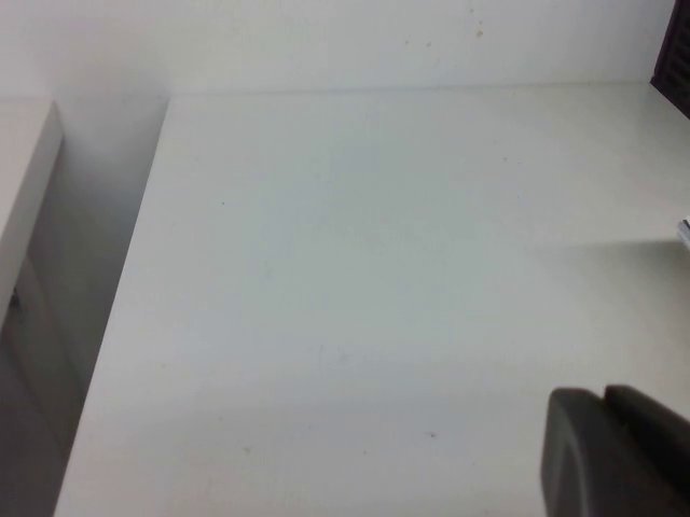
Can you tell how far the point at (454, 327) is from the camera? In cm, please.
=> 34.8 centimetres
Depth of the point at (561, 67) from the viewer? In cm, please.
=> 57.5 centimetres
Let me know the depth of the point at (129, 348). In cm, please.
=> 33.5 centimetres
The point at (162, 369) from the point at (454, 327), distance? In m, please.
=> 0.152 metres
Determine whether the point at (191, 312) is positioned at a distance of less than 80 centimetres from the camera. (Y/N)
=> Y
